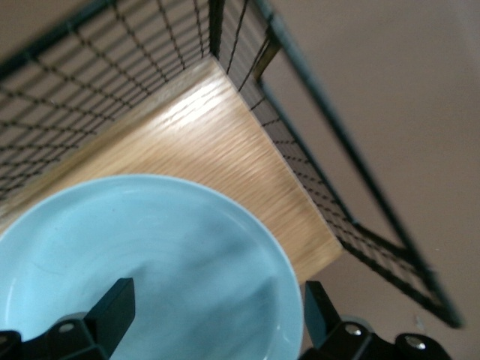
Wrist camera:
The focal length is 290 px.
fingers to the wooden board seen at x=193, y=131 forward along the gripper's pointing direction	2.1 cm.
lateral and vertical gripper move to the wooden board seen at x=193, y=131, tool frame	1.8 cm left, then 8.8 cm up.
